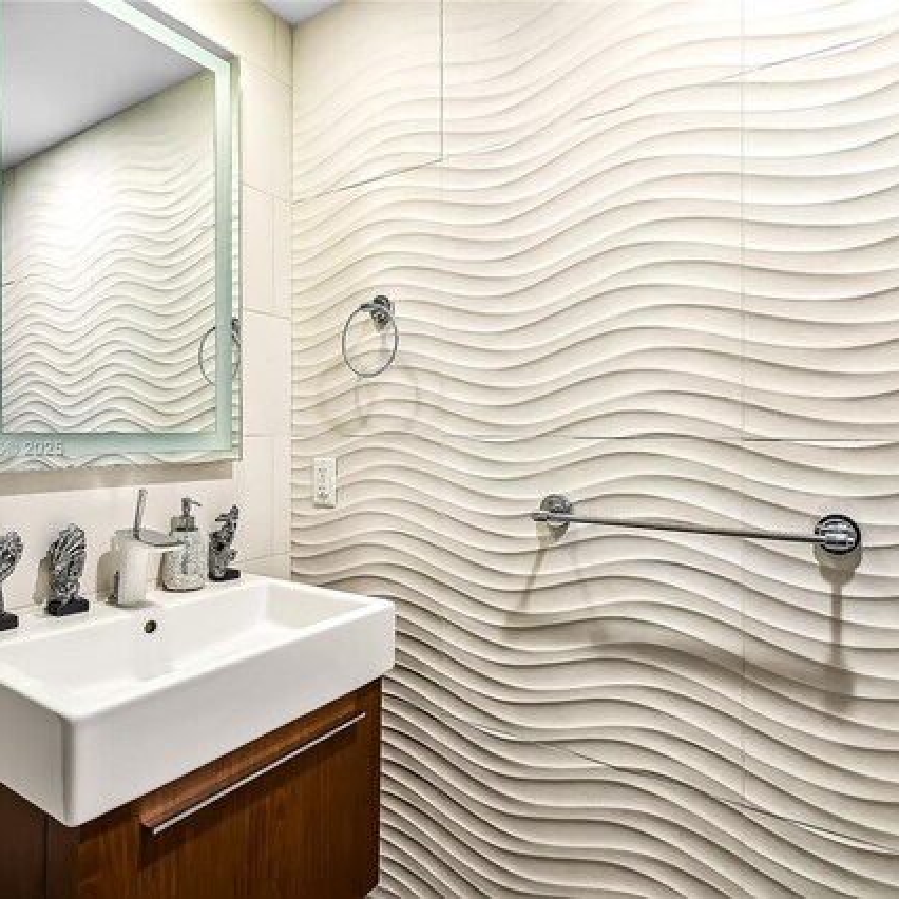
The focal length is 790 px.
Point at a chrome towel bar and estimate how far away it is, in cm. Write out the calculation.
Position in the image: (821, 532)
Edge pixels: (530, 515), (859, 537)
Size in the image = sqrt((859 - 530)^2 + (537 - 515)^2) = 330 px
Actual size: about 51.6 cm
Depth = focal length * actual size / size in the image = 790 * 51.6 / 330 = 123.5 cm
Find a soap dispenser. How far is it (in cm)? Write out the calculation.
Position in the image: (188, 553)
Edge pixels: (184, 589), (188, 496)
Size in the image = sqrt((188 - 184)^2 + (589 - 496)^2) = 93 px
Actual size: about 18.6 cm
Depth = focal length * actual size / size in the image = 790 * 18.6 / 93 = 158.0 cm
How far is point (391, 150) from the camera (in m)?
1.707
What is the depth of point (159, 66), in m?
1.586
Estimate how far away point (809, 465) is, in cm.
126.0
